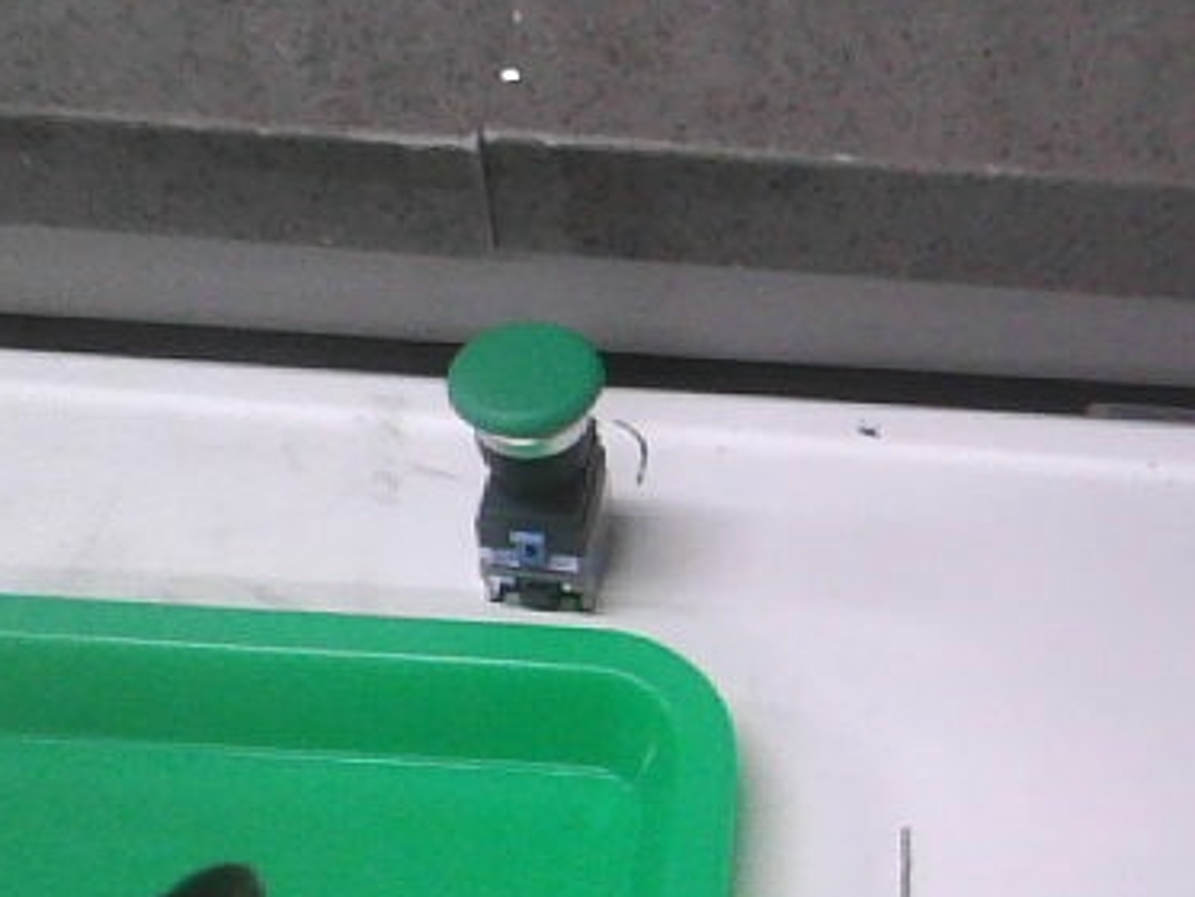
[INFO] width (the green cap): 3.7 centimeters
